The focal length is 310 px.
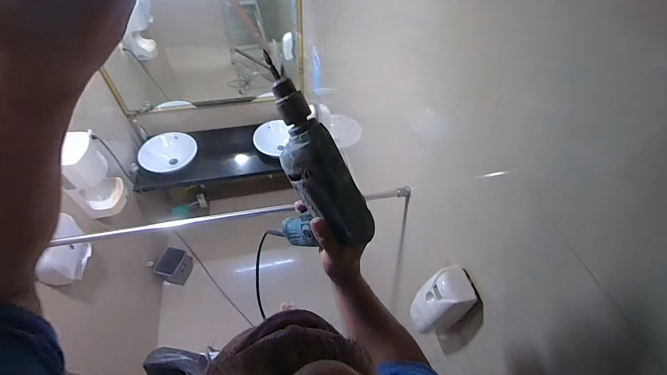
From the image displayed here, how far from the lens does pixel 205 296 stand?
8.285 feet

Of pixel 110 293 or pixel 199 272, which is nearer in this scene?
pixel 110 293

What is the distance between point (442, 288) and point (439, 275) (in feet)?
0.090

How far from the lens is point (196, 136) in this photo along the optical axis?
2629 millimetres

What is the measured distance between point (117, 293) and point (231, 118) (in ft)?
5.096

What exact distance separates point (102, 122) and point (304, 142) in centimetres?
256.8

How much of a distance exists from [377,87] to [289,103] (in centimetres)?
217.6

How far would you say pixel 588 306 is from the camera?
0.409 metres

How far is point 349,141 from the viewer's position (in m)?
2.548

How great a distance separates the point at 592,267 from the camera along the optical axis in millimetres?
393

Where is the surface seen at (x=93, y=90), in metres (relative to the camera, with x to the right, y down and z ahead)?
(-1.625, -0.656, 2.102)

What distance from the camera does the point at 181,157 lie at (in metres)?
2.510

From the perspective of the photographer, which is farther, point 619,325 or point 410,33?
point 410,33

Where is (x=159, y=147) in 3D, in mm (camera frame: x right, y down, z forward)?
(-1396, -322, 2489)

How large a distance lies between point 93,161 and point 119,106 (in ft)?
3.042

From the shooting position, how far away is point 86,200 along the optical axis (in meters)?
1.637

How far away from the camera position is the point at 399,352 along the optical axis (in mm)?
442

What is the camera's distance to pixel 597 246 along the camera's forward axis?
385 millimetres

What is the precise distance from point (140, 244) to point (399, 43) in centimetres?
234.4

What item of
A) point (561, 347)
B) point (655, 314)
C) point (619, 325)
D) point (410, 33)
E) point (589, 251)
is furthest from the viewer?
point (410, 33)

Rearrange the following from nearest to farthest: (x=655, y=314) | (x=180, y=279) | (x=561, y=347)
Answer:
(x=655, y=314)
(x=561, y=347)
(x=180, y=279)

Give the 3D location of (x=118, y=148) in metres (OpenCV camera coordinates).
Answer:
(-1.656, -0.300, 2.388)

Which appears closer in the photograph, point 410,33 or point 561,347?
point 561,347
